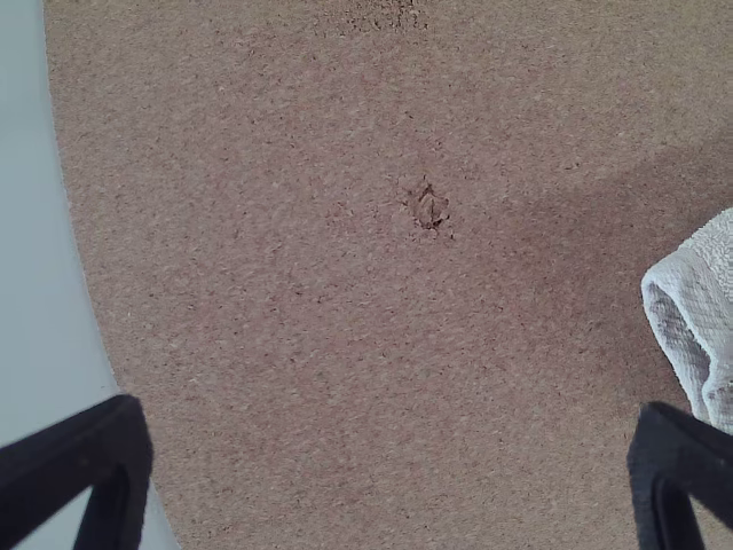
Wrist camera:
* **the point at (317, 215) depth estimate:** 201 mm.
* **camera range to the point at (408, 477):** 207 mm.
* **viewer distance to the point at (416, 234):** 204 mm.
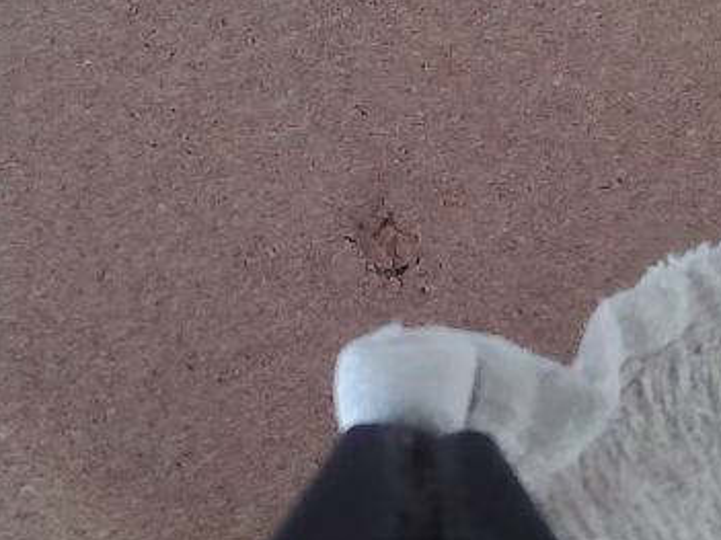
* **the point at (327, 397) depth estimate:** 240 mm.
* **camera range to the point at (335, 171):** 248 mm.
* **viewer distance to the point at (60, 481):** 236 mm.
